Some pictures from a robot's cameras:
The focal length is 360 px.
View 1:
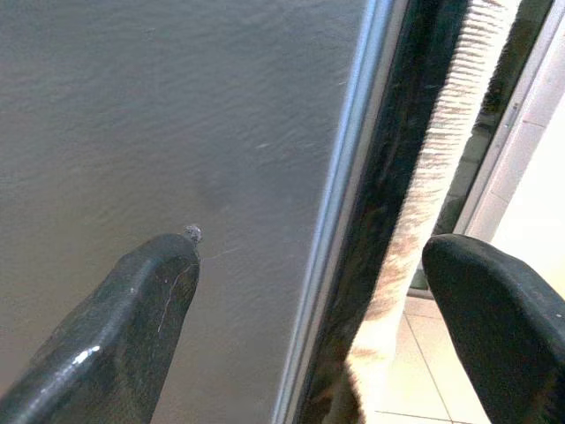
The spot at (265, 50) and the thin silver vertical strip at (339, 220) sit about 6 centimeters from each other.
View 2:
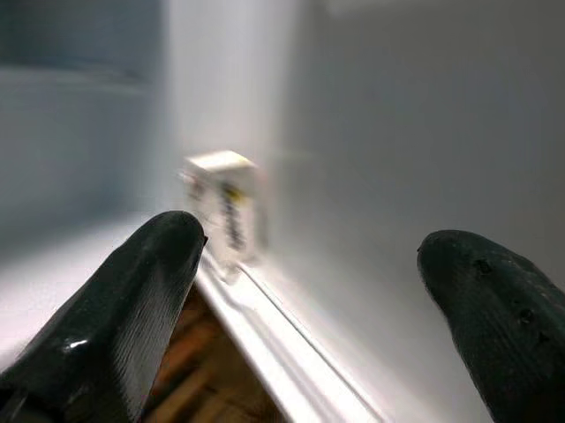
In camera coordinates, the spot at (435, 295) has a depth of 9 centimeters.
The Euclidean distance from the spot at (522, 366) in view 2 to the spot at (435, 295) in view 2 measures 3 centimeters.
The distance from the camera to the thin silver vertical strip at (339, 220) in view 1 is 14 centimeters.
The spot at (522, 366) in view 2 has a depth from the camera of 6 centimeters.
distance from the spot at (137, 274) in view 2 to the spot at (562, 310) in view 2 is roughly 8 centimeters
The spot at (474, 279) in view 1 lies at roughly 8 centimeters from the camera.
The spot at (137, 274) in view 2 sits 7 centimeters from the camera.
